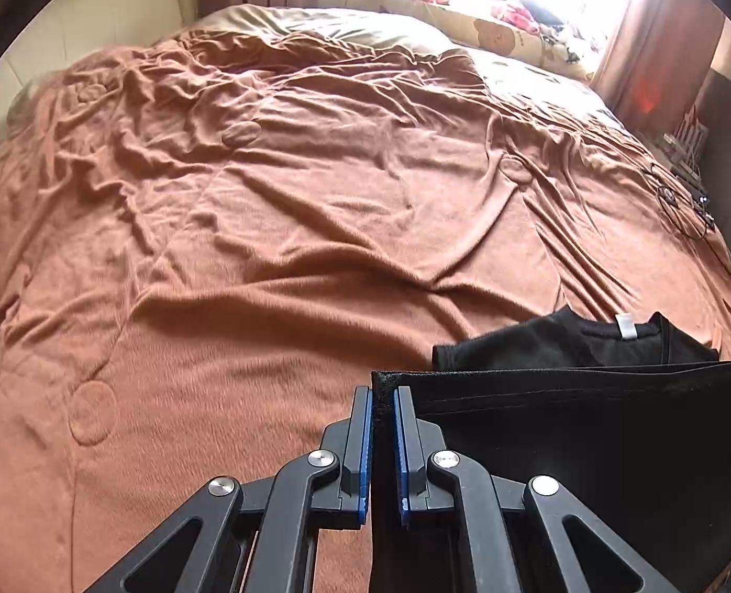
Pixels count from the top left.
I'd like to know which is nearer the camera: the white label at pixel (624, 326) or the small black shirt at pixel (586, 435).

The closer one is the small black shirt.

35cm — is the brown blanket at pixel (273, 241) closer than that to the camera? Yes or no?

yes

Is the spot at pixel (246, 400) more than 30cm from where the picture was taken? Yes or no?

no

